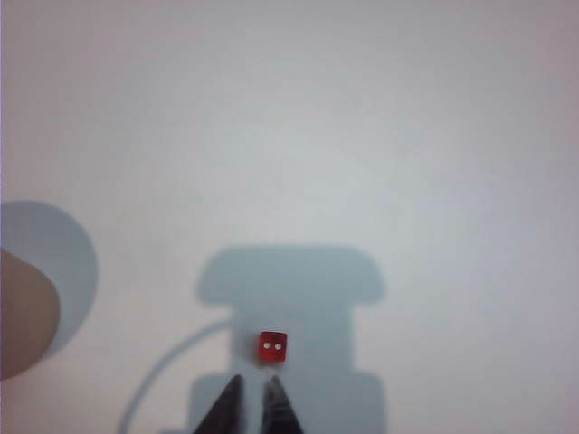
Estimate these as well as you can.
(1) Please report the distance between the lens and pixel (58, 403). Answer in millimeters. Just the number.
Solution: 178
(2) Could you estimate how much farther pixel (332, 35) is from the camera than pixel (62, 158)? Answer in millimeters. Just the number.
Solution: 33
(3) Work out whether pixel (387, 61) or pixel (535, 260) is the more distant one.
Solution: pixel (387, 61)
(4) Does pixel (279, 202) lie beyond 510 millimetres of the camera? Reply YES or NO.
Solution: NO.
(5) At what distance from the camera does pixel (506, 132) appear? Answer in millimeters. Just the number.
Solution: 233
